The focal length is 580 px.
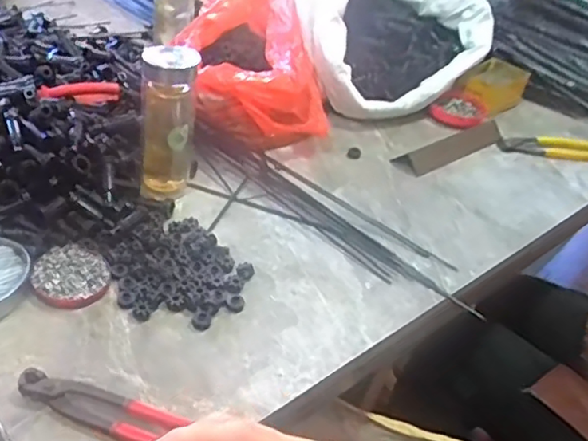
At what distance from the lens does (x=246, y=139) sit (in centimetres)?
84.6

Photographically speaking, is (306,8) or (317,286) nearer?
(317,286)

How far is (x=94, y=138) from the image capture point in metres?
0.702

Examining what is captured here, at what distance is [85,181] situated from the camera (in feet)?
2.183

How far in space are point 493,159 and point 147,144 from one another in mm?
526

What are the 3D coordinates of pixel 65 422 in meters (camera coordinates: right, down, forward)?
(-0.189, 0.167, 0.450)

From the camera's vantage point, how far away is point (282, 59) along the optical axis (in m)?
0.899

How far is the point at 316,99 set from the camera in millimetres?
874

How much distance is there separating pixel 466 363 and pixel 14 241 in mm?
608

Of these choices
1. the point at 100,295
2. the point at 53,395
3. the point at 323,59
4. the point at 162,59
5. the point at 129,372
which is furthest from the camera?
the point at 323,59

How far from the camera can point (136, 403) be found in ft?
1.532

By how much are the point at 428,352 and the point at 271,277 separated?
0.339 metres

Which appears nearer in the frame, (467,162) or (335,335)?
(335,335)

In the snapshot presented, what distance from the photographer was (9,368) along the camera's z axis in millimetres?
483

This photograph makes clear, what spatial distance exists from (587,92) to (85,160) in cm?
85.2

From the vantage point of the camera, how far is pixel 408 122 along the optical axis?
1.006 meters

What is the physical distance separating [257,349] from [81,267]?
203 mm

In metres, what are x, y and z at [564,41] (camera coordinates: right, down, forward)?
(0.474, -0.319, 1.185)

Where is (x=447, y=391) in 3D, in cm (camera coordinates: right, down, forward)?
(21.8, 25.2, 88.8)

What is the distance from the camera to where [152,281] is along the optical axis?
23.21 inches

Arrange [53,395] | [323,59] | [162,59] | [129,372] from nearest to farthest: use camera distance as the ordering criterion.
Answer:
1. [53,395]
2. [129,372]
3. [162,59]
4. [323,59]

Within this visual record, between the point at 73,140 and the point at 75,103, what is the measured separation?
0.069 metres
